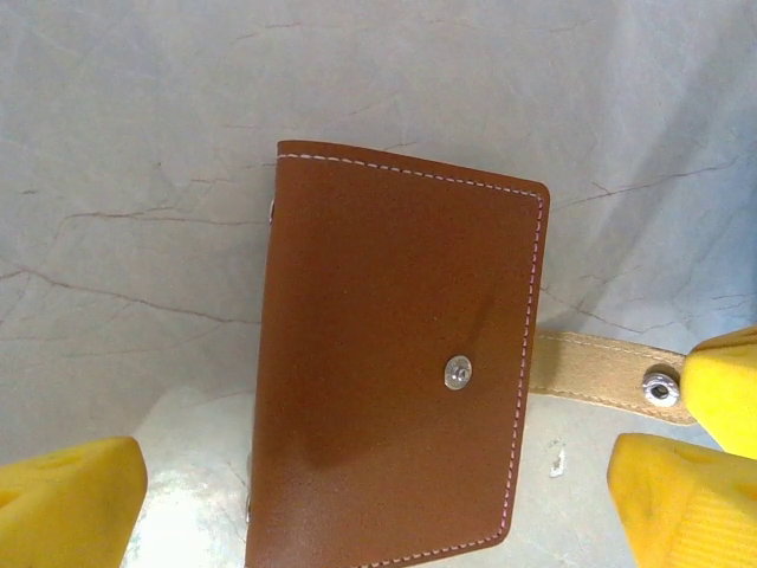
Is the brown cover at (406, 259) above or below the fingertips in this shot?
Above.
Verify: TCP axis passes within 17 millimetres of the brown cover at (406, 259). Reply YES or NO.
NO.
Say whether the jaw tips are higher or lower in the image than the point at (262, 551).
Higher.
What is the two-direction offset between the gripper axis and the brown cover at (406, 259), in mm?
right 8, then up 29
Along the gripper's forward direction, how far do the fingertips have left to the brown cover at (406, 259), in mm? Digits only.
35
